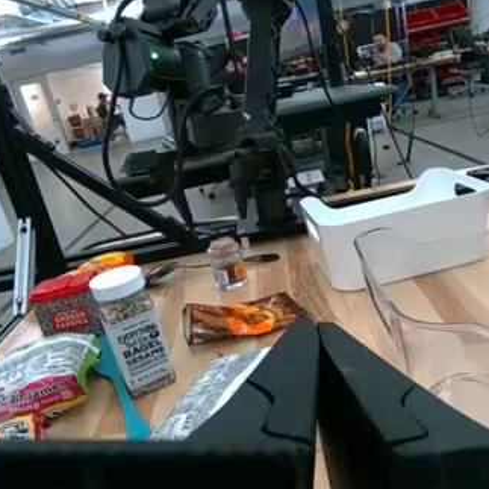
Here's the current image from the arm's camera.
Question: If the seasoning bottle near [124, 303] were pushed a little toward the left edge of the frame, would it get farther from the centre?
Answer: yes

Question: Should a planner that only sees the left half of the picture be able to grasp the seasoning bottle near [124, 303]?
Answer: yes

